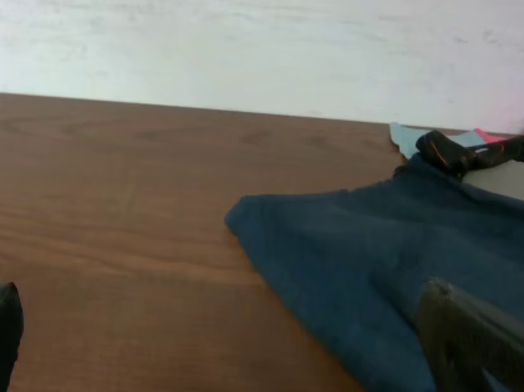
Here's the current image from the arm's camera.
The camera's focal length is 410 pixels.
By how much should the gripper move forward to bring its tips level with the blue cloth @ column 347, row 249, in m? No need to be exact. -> 0.20
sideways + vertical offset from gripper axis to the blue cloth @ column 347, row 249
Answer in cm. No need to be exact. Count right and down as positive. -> [11, 13]
